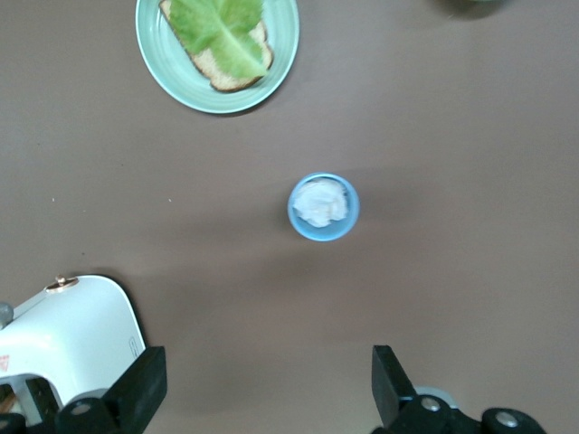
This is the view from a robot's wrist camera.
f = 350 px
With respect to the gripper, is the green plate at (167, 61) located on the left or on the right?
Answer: left
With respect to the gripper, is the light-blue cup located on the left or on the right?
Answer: right
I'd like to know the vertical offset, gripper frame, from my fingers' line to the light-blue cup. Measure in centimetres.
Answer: up 2.8
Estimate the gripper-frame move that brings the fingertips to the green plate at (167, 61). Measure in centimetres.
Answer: left 15.1; up 24.3; forward 30.8
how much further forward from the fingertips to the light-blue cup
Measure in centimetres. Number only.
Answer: 26.5
